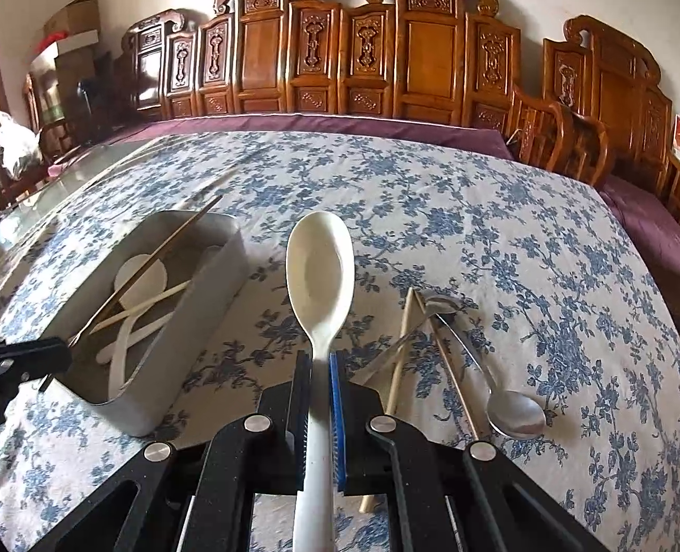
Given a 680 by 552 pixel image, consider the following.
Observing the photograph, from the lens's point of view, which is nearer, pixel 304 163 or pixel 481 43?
pixel 304 163

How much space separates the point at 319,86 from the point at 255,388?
4.076 feet

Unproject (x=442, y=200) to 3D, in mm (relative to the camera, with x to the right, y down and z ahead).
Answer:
(141, -104, 415)

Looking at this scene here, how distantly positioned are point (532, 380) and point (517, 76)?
3.907 ft

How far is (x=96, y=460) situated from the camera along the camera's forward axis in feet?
0.510

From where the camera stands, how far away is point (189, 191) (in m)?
0.447

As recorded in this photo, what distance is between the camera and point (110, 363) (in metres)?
0.215

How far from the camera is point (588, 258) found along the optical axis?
0.330m

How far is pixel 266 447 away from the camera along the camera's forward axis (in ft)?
0.235

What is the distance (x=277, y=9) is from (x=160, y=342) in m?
1.425

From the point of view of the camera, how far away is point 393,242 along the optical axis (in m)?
0.343

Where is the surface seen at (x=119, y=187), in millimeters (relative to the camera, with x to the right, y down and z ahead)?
(-418, -174, 491)

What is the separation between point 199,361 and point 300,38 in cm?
132.3

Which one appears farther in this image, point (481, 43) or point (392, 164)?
point (481, 43)

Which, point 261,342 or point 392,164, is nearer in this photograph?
point 261,342

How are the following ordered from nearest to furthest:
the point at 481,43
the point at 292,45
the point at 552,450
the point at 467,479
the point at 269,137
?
the point at 467,479, the point at 552,450, the point at 269,137, the point at 481,43, the point at 292,45

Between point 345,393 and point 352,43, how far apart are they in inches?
51.91

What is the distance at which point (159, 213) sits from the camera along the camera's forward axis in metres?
0.296

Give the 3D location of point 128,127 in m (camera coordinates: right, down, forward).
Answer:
(-1.157, -0.839, 1.356)

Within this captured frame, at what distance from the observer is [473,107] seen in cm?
101.0

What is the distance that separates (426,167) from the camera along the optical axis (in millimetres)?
493

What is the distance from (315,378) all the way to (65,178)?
93.0 centimetres

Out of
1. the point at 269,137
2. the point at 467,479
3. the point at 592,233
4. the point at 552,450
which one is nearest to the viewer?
the point at 467,479
